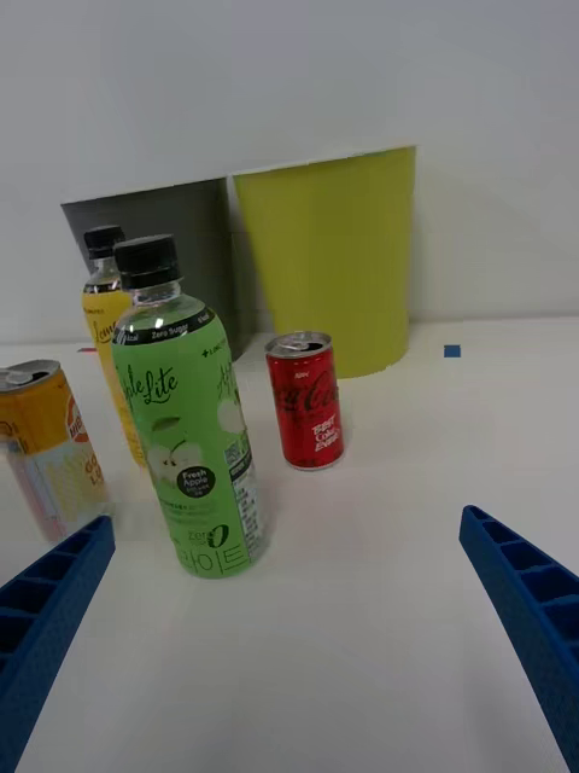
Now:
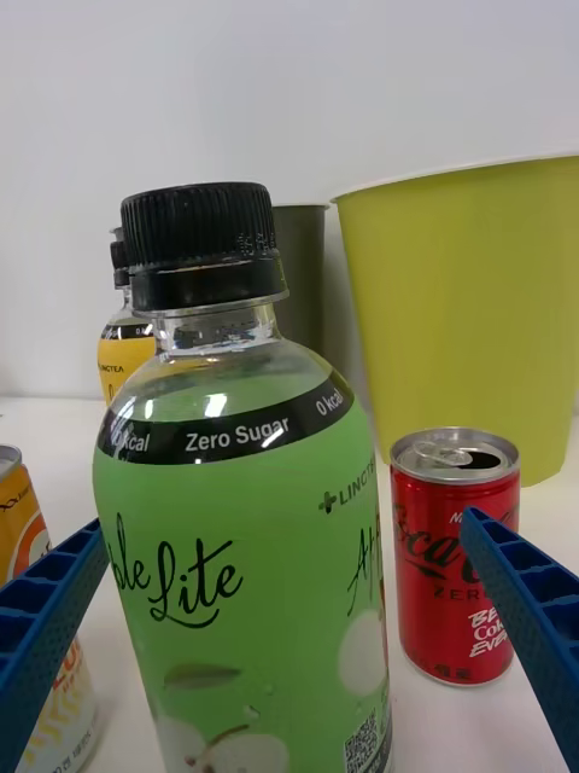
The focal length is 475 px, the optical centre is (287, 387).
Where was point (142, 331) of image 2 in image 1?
[111, 287]
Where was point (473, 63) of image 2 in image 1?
[329, 59]
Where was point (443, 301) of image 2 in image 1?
[307, 249]
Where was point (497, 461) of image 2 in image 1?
[321, 346]
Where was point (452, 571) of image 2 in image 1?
[300, 406]
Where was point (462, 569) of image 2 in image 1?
[304, 403]
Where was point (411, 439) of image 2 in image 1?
[278, 339]
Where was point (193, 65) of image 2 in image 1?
[104, 46]
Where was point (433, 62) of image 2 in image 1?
[300, 56]
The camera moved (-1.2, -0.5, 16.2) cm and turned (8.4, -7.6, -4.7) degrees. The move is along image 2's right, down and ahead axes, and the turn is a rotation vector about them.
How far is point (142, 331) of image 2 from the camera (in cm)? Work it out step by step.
Match in image 1: (111, 287)
Lens distortion: small
Without the rotation = (111, 287) rotated by (-8.4, 7.6, 4.7) degrees = (188, 350)
Shift in x = 188 - 142 = 46 px
Pixels from centre = 188 - 287 = -99 px
Depth = (focal length · move right - pixels from centre · move ahead) / shift = (475 · (-1.2) - (-99) · 16.2) / 46 = (-570 - (-1603.8)) / 46 = 1033.8 / 46 = 22.5 cm
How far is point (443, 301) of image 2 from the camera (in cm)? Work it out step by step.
Match in image 1: (307, 249)
Lens distortion: small
Without the rotation = (307, 249) rotated by (-8.4, 7.6, 4.7) degrees = (378, 325)
Shift in x = 378 - 443 = -65 px
Pixels from centre = 378 - 287 = 91 px
Depth = (focal length · move right - pixels from centre · move ahead) / shift = (475 · (-1.2) - 91 · 16.2) / (-65) = (-570 - 1474.2) / (-65) = -2044.2 / (-65) = 31.4 cm
